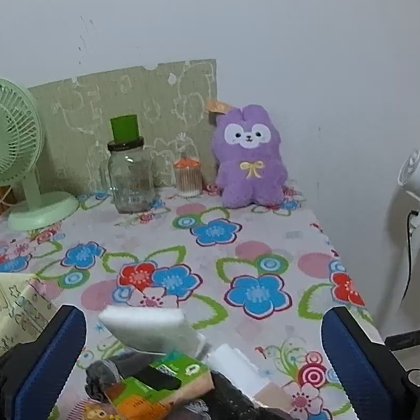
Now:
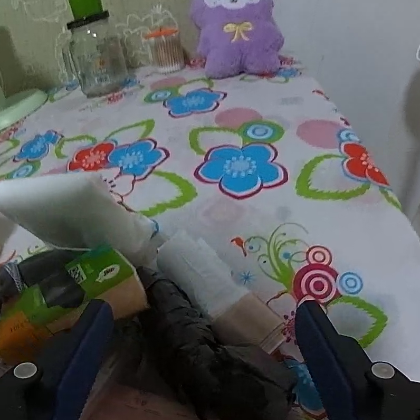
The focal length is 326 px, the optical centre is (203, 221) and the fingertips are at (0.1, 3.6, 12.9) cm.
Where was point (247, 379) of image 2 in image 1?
out of view
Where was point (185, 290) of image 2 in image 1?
[230, 380]
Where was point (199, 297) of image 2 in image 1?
[240, 384]
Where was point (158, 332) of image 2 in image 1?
[221, 405]
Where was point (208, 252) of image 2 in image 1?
[242, 357]
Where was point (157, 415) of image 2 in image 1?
out of view
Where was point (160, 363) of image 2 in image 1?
out of view
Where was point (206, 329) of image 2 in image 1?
[250, 400]
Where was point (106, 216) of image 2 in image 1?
[186, 337]
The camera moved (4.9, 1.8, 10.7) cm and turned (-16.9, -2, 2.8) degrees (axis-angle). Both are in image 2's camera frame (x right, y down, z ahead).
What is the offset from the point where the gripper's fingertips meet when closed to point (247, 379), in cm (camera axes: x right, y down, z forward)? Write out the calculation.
Match in image 1: out of view, so can't triangulate
Estimated depth: about 11.0 cm
Right of the camera: about 1.7 cm
Down from the camera: about 5.8 cm
From the fingertips = (right, down, depth) - fingertips = (1.7, 5.8, 11.0) - (0.1, 3.6, 12.9) = (1.6, 2.2, -1.9) cm
Is that point where the fingertips would close? maybe
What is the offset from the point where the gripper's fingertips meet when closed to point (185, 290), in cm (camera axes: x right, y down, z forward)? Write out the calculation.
Match in image 1: (230, 380)
Lens distortion: too large to triangulate
Estimated depth: about 17.5 cm
Right of the camera = (x - centre x) * depth / focal length = (185 - 203) * 17.5 / 326 = -1.0 cm
Down from the camera = (y - centre y) * depth / focal length = (290 - 221) * 17.5 / 326 = 3.7 cm
From the fingertips = (right, down, depth) - fingertips = (-1.0, 3.7, 17.5) - (0.1, 3.6, 12.9) = (-1.1, 0.1, 4.6) cm
Is that point where the fingertips would close? no
